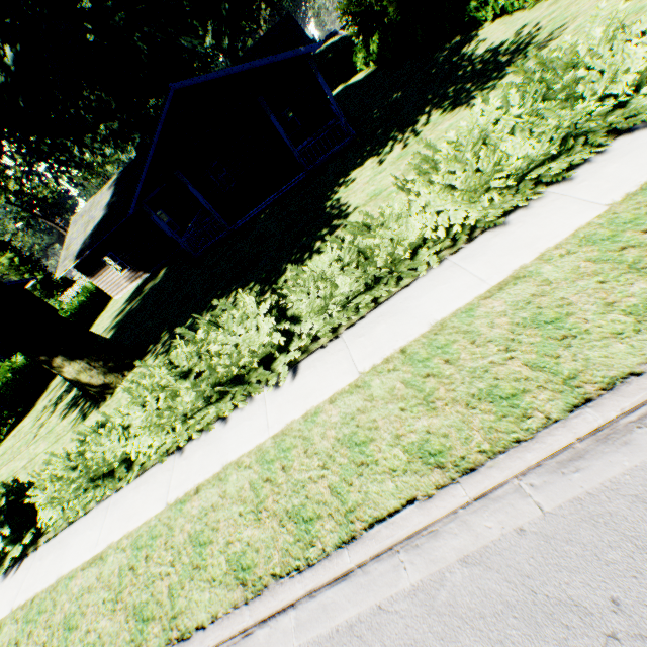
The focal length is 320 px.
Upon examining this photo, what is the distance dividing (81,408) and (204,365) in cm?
968

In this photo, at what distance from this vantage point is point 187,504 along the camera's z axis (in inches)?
204

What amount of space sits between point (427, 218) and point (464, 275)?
120 cm

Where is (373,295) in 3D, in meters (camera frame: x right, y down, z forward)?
(0.87, -0.49, 5.65)

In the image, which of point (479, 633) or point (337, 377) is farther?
point (337, 377)

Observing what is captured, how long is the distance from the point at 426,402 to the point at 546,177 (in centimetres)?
403

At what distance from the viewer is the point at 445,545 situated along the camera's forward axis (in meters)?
3.00

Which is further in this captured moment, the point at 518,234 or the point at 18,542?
the point at 18,542

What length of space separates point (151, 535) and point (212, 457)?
4.73 ft

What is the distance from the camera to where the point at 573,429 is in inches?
115

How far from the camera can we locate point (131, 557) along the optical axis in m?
5.12

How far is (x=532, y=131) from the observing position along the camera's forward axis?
15.8 ft

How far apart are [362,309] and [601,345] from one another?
11.1ft

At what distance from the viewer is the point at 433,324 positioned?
4691 millimetres

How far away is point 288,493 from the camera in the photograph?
4.21 m

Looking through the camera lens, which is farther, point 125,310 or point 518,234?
point 125,310

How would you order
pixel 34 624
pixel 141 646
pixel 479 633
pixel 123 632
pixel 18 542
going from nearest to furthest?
pixel 479 633, pixel 141 646, pixel 123 632, pixel 34 624, pixel 18 542

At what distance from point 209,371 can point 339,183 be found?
8.90 meters

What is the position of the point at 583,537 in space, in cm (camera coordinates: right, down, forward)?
(203, 167, 252)

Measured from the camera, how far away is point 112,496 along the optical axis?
6.62m

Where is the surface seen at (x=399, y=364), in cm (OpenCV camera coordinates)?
(107, 58, 455)

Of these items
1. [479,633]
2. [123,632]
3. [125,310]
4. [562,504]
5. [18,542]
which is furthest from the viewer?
[125,310]

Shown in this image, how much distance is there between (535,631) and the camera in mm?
2355
